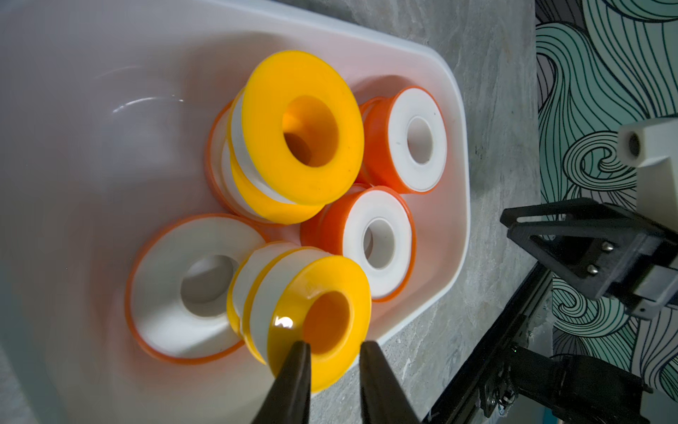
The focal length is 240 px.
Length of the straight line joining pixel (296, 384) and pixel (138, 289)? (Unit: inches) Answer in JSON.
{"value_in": 3.6}
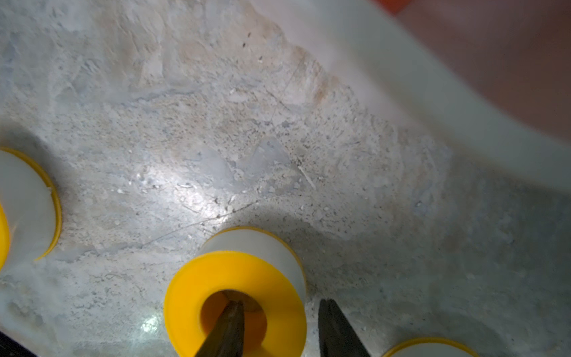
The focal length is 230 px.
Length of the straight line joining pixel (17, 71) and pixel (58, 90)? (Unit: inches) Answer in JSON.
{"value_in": 0.8}
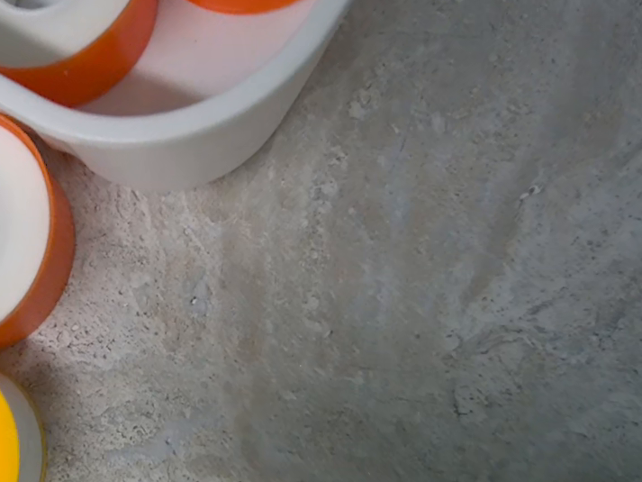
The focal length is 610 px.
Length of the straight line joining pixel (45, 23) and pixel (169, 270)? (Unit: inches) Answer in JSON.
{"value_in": 3.1}
